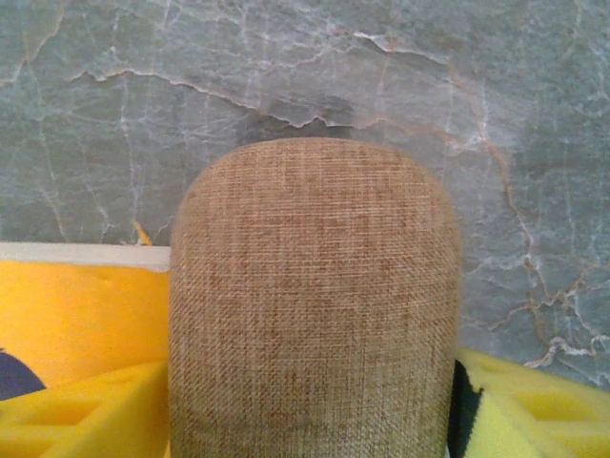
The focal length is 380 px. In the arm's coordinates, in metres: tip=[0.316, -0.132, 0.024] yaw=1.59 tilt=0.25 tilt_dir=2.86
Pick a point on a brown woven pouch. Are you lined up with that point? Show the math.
Brown woven pouch: at (315, 305)
Spot straight below the gripper: (305, 368)
Gap right in the image ≈ 0.000 m
Gap up in the image ≈ 0.025 m
Image right, in the arm's axes = (cos(yaw), sin(yaw)) = (cos(1.59), sin(1.59)) = (-0.019, 1.000)
Image up, in the arm's axes = (-sin(yaw), cos(yaw)) = (-1.000, -0.019)
Move = gap right × image right + gap up × image up = 0.000 × (-0.019, 1.000) + 0.025 × (-1.000, -0.019) = (-0.025, 0.000) m
Goal = tip + move = (0.316, -0.132) + (-0.025, 0.000) = (0.291, -0.132) m
Distance to move = √((-0.025)² + 0.000²) = 0.025 m
Lined up (within 0.02 m)? 0.025 ≥ 0.02, so no
